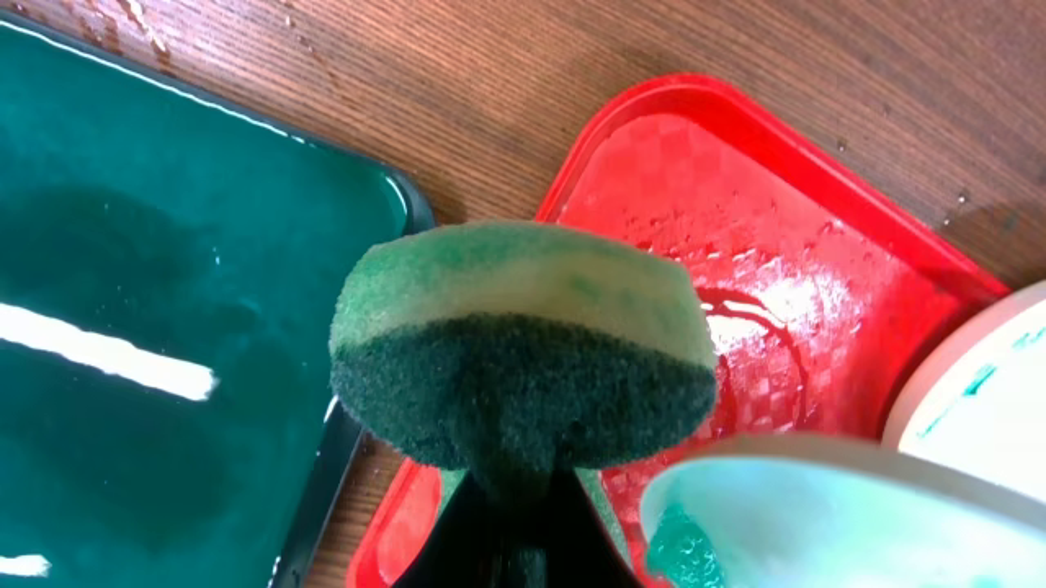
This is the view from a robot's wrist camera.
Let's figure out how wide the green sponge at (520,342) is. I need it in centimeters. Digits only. 5.7
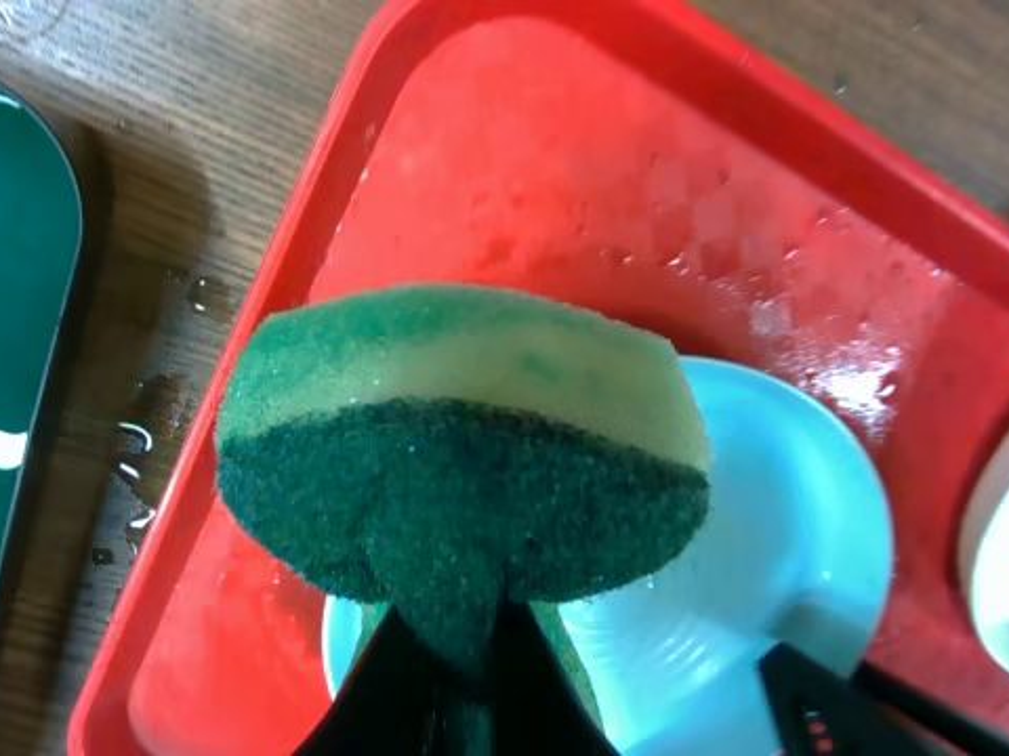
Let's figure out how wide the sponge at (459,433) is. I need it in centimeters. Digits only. 5.8
